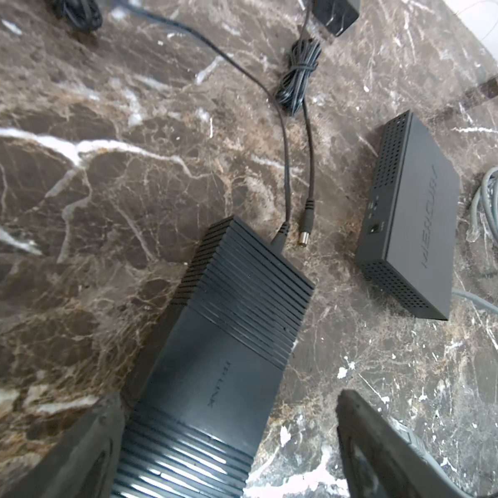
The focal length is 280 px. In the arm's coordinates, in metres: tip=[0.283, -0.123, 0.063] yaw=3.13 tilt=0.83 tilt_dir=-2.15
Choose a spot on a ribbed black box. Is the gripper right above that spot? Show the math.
Ribbed black box: at (206, 374)
Spot straight below the gripper: (190, 389)
Gap right in the picture ≈ 0.008 m
Gap up in the picture ≈ 0.004 m
Picture right, in the arm's axes = (cos(yaw), sin(yaw)) = (cos(3.13), sin(3.13)) = (-1.000, 0.012)
Picture up, in the arm's axes = (-sin(yaw), cos(yaw)) = (-0.012, -1.000)
Move = gap right × picture right + gap up × picture up = 0.008 × (-1.000, 0.012) + 0.004 × (-0.012, -1.000) = (-0.008, -0.004) m
Target = tip + move = (0.283, -0.123) + (-0.008, -0.004) = (0.275, -0.127) m
Length of the move = √((-0.008)² + (-0.004)²) = 0.009 m
Lined up (within 0.02 m)? 0.009 < 0.02, so yes
